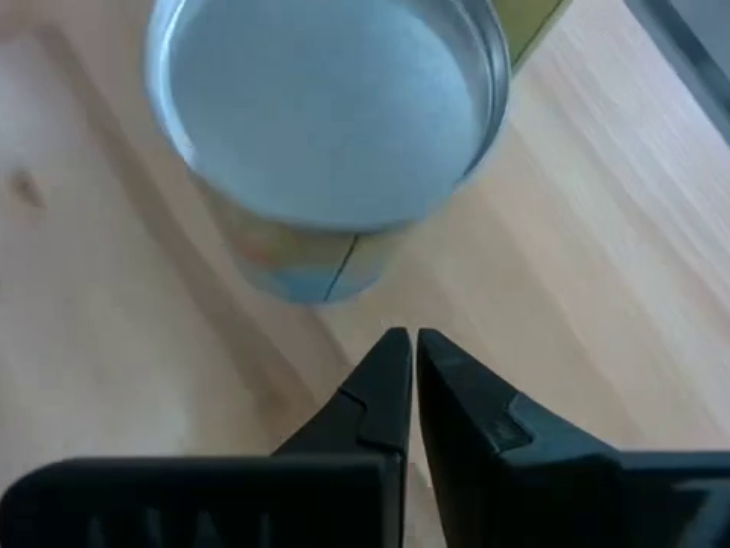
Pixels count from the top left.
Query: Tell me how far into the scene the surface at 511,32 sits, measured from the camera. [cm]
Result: approx. 14.8 cm
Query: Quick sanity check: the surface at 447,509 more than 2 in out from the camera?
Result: yes
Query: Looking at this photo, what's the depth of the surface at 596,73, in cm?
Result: approx. 21.8 cm
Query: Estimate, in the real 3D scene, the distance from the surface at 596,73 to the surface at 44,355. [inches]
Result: approx. 10.5 in
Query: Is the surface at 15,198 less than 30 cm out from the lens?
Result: yes
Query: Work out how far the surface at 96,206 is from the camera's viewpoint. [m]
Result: approx. 0.221 m
